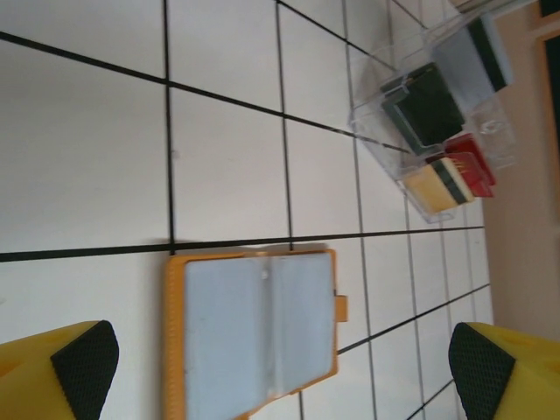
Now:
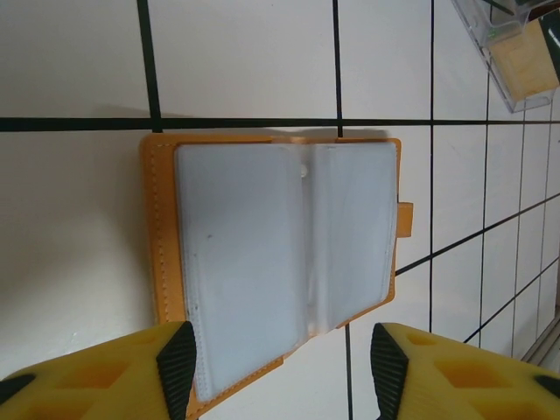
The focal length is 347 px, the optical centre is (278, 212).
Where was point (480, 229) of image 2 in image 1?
[412, 316]
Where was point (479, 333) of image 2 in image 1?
[422, 411]
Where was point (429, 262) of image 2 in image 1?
[367, 343]
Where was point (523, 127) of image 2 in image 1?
[441, 233]
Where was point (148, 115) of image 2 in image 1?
[168, 242]
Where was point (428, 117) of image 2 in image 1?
[358, 231]
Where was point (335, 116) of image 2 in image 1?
[287, 236]
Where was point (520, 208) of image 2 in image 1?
[448, 298]
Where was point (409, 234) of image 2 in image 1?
[345, 320]
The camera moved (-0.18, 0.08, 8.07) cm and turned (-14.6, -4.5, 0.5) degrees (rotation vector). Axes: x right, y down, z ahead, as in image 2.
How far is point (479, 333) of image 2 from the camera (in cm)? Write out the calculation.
In image 1: (422, 411)
Lens distortion: small
With the camera's turn undone = (422, 411) rotated by (14.6, 4.5, -0.5) degrees = (439, 310)
Shift in x = 439 - 479 = -40 px
Pixels from centre = 439 - 278 = 161 px
Depth = (focal length × move right - pixels from centre × move ahead) / shift = (347 × (-0.18) - 161 × 8.07) / (-40) = (-62.46 - 1299.27) / (-40) = -1361.73 / (-40) = 34.0 cm
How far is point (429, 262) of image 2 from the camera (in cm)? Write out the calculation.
In image 1: (367, 343)
Lens distortion: small
With the camera's turn undone = (367, 343) rotated by (14.6, 4.5, -0.5) degrees = (391, 250)
Shift in x = 391 - 429 = -38 px
Pixels from centre = 391 - 278 = 113 px
Depth = (focal length × move right - pixels from centre × move ahead) / shift = (347 × (-0.18) - 113 × 8.07) / (-38) = (-62.46 - 911.91) / (-38) = -974.37 / (-38) = 25.6 cm
